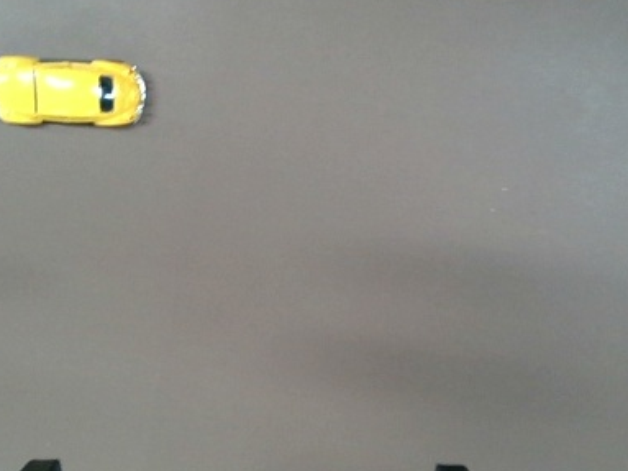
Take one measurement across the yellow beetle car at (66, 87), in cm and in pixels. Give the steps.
Physical span ~ 4.5 cm
Edges: (66, 121), (67, 59)
Span in the image = sqrt((67 - 66)**2 + (121 - 59)**2) = 62 px
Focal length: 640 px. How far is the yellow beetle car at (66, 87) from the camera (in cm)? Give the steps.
Depth = focal length * physical span / span in the image = 640 * 4.5 / 62 = 46.5 cm
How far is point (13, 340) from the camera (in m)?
0.517
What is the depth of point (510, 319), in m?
0.530
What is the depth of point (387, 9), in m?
0.473
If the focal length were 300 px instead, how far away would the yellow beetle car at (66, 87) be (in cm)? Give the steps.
Depth = focal length * physical span / span in the image = 300 * 4.5 / 62 = 21.8 cm
